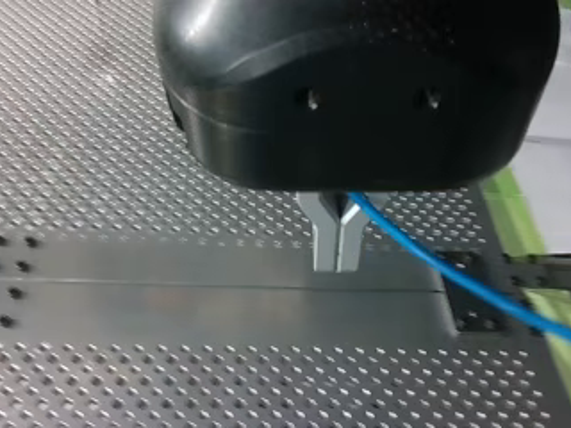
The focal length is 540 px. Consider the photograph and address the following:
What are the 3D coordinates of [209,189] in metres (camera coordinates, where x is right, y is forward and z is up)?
(-0.086, 0.620, 0.027)

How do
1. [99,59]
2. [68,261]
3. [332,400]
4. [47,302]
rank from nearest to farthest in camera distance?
1. [332,400]
2. [47,302]
3. [68,261]
4. [99,59]

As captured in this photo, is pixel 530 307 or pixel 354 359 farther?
pixel 530 307

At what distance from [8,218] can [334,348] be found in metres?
0.359

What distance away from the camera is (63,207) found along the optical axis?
1.911 feet

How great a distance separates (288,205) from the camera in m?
0.617

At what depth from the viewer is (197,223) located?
0.586 m

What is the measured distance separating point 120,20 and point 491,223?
61.4cm

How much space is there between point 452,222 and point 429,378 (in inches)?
8.10

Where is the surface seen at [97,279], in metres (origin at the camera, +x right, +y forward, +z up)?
(-0.182, 0.527, -0.063)

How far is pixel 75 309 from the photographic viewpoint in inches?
19.78

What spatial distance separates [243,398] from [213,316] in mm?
86

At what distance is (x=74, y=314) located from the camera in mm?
499

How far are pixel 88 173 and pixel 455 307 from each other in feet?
1.393

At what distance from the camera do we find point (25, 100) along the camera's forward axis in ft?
2.271

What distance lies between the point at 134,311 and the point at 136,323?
0.014 metres

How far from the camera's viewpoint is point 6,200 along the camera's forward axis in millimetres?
583

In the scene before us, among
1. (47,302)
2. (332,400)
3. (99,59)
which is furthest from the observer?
(99,59)

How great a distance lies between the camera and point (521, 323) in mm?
538

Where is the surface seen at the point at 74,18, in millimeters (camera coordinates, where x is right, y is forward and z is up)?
(-315, 829, 291)

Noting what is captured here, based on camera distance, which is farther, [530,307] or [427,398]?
[530,307]

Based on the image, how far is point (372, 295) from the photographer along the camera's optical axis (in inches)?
21.42
